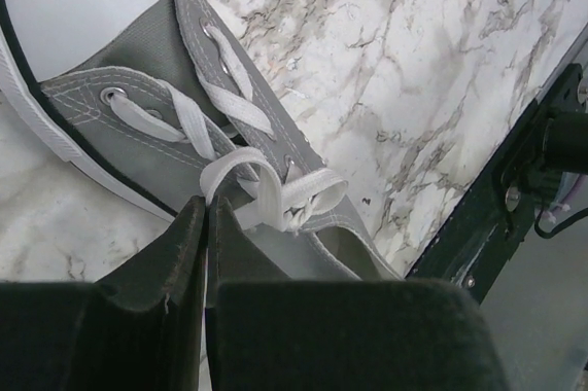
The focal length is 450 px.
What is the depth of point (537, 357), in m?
0.57
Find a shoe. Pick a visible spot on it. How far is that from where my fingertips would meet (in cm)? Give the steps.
Where the fingertips would meet: at (209, 205), depth ≈ 14.9 cm
Shoe: at (131, 81), depth ≈ 15.6 cm
Forward = object depth - fingertip depth = 15.6 - 14.9 = 0.7 cm
Right of the fingertips ≈ -2.8 cm
Down from the fingertips ≈ -4.2 cm
Distance = sqrt(forward^2 + right^2 + down^2) = sqrt(0.7^2 + (-2.8)^2 + (-4.2)^2) = 5.1 cm
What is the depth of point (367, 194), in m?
0.32
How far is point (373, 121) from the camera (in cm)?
31.3
